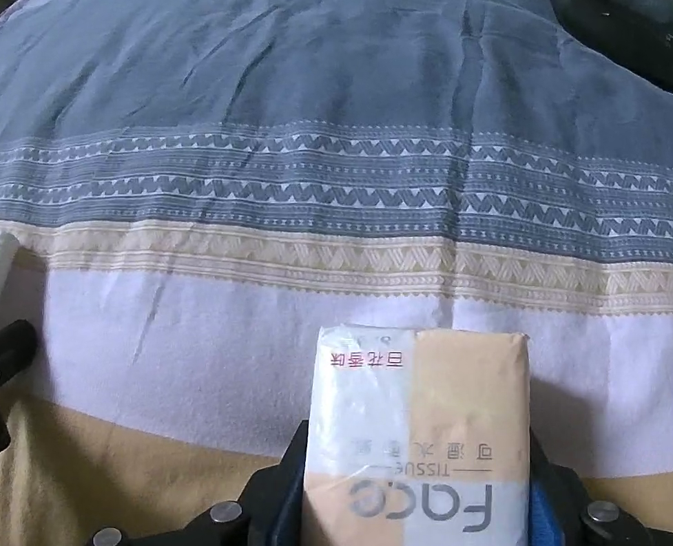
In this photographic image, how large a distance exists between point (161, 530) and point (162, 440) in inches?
1.21

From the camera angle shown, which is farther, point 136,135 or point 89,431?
point 136,135

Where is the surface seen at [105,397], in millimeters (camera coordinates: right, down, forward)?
(-88, 42, 137)

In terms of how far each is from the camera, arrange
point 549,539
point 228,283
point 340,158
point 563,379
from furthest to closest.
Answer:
1. point 340,158
2. point 228,283
3. point 563,379
4. point 549,539

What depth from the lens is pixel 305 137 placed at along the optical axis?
0.183 metres

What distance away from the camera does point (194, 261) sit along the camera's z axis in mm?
159

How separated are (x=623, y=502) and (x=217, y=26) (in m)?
0.335

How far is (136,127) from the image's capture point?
20.3 centimetres

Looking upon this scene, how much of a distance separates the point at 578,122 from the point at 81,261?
244 mm

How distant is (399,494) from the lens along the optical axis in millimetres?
82

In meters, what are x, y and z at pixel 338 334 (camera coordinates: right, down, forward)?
(0.000, 0.015, 0.106)

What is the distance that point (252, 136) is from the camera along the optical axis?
0.187 metres

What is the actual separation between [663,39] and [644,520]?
268 mm

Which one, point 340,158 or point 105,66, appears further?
point 105,66

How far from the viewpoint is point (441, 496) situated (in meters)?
0.080

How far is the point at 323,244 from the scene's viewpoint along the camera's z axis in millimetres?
157

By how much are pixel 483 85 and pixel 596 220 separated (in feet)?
0.303

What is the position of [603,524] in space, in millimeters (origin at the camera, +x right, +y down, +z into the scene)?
(50, 48, 60)

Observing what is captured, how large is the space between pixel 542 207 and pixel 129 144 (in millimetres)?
199

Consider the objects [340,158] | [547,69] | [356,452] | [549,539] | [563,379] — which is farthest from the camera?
[547,69]

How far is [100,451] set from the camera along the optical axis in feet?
0.419

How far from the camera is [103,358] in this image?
0.144 meters

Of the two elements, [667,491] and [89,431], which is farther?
[89,431]
